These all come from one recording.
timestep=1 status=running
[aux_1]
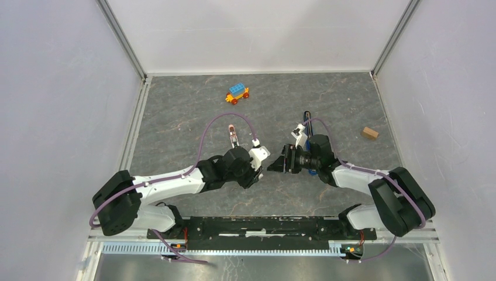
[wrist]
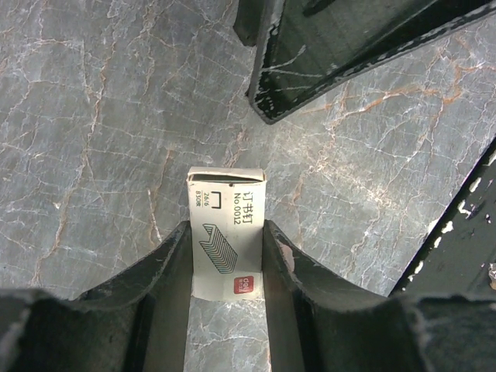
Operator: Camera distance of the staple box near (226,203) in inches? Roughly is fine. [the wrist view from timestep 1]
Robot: 5
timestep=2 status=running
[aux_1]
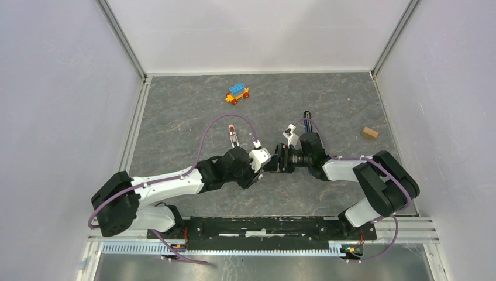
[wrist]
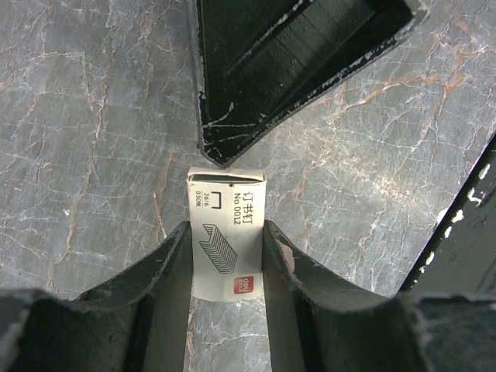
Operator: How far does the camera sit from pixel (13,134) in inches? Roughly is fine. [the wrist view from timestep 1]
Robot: 8
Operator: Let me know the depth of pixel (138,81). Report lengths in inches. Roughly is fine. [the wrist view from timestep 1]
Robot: 8
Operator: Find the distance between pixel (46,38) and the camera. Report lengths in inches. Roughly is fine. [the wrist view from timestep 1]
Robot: 8
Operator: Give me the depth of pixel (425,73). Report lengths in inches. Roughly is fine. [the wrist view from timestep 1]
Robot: 9
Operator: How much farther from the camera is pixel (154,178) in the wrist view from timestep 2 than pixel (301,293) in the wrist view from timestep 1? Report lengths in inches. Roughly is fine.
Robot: 5
